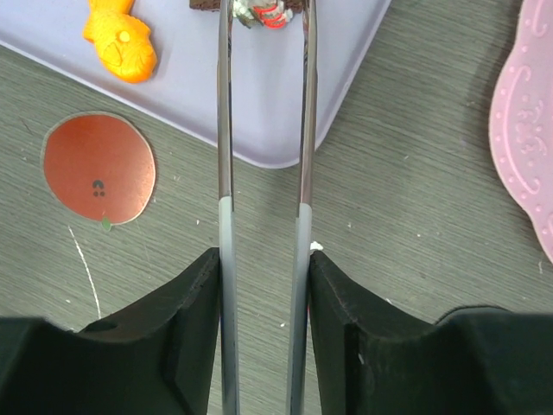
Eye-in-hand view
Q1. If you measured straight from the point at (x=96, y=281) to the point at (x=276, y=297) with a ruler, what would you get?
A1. Around 13.9 centimetres, point to point.

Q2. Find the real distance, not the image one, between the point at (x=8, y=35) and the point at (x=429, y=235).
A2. Close to 31.5 centimetres.

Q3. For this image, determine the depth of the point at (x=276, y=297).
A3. The depth is 26.4 centimetres.

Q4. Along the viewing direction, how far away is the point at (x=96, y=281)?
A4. About 28.2 centimetres.

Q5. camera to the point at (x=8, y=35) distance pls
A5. 25.4 centimetres from the camera.

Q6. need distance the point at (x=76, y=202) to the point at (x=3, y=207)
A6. Straight line: 6.3 centimetres.

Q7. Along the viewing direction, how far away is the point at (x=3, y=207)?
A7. Approximately 28.1 centimetres.

